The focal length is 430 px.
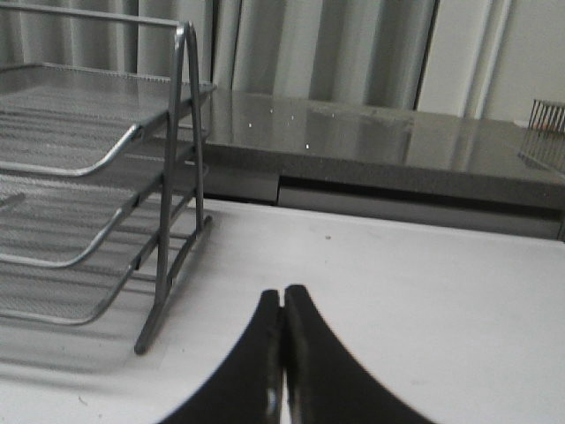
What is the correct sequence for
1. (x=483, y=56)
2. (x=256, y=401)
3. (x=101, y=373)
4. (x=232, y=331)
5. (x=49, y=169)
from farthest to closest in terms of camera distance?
(x=483, y=56) → (x=232, y=331) → (x=101, y=373) → (x=49, y=169) → (x=256, y=401)

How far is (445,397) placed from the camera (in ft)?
1.209

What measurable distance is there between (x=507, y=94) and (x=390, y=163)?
66.2 centimetres

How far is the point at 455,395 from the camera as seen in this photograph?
1.219 ft

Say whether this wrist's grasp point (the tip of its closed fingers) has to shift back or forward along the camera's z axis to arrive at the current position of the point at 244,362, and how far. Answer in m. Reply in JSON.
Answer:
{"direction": "back", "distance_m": 0.039}

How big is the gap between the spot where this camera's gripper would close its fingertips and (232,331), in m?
0.320

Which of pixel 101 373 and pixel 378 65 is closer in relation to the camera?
pixel 101 373

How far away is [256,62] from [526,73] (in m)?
0.696

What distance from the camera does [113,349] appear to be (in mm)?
381

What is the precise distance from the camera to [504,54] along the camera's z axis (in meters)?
1.093

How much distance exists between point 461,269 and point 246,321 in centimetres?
31.1

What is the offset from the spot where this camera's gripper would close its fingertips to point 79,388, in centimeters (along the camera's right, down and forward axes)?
(-15.8, 11.3, 22.4)

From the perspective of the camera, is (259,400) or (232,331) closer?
(259,400)

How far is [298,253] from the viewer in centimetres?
57.4

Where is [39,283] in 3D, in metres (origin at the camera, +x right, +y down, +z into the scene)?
(-0.245, 0.084, 0.447)

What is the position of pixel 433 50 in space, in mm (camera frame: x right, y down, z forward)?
(395, -389, 1130)

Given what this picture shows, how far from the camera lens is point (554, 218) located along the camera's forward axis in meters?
0.683

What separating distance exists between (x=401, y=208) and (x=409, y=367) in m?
0.335

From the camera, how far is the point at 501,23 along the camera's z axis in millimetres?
1062

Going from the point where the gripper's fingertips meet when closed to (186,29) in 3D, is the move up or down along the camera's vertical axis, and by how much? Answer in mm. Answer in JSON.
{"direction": "up", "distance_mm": 185}

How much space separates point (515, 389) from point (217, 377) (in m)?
0.402

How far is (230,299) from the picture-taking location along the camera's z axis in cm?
46.5

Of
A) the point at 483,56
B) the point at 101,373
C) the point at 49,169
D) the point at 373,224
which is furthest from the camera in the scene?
the point at 483,56

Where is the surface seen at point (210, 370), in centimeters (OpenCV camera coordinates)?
(-5.9, 14.3, 37.0)

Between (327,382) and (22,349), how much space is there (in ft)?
1.274

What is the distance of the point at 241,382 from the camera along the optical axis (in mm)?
71
